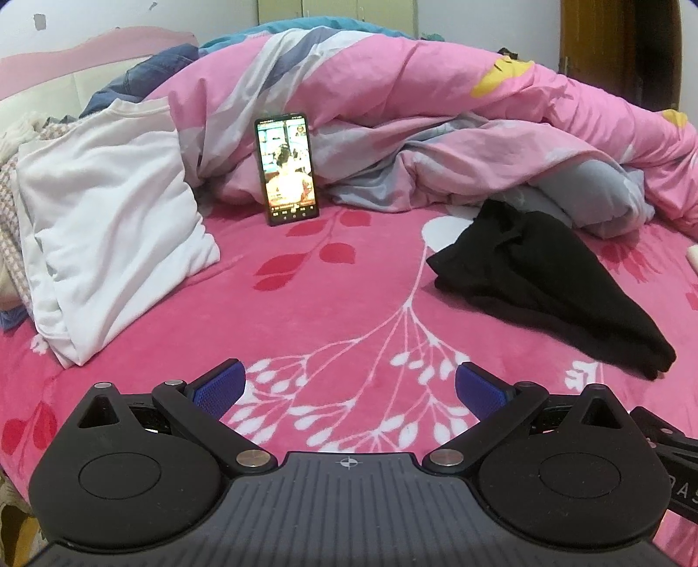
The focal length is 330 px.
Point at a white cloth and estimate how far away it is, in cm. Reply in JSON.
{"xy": [112, 231], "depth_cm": 28.3}
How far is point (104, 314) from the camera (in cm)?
25.4
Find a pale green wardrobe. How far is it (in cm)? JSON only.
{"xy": [396, 14], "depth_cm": 142.8}
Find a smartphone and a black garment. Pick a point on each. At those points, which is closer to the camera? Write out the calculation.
Smartphone: pixel (284, 154), depth ≈ 41.6 cm
Black garment: pixel (517, 266), depth ≈ 30.7 cm
Compare the depths: 30.7 < 41.6
Answer: black garment
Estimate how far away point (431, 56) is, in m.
0.37
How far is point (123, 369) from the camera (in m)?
0.23
